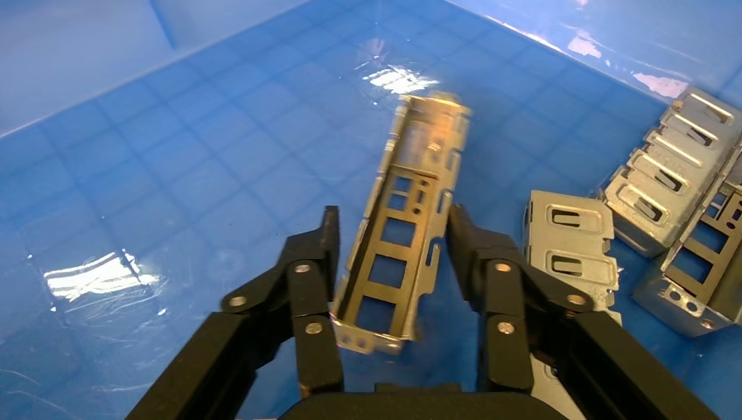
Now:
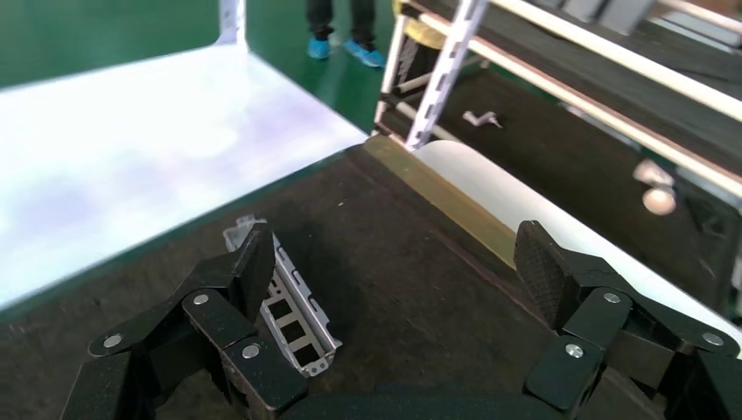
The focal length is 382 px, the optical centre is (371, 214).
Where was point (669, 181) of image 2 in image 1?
out of view
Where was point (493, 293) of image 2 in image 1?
out of view
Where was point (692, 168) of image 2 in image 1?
out of view
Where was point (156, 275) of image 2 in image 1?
out of view
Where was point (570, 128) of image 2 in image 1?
out of view
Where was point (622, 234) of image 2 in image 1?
out of view
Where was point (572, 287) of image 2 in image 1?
on the gripper
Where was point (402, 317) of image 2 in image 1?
out of view
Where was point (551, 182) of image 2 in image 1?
out of view
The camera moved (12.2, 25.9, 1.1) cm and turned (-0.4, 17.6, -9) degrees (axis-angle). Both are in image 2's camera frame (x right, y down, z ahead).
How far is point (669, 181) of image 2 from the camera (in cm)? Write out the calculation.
Same point in image 1: out of view, so can't triangulate
Depth ≈ 122.7 cm
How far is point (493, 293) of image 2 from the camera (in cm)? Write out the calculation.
Same point in image 1: out of view, so can't triangulate
Depth ≈ 33.3 cm
